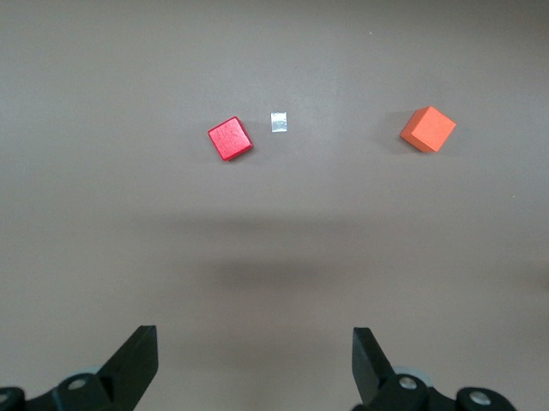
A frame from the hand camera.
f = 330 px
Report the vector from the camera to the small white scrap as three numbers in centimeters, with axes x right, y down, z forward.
(0.3, -13.7, 53.1)
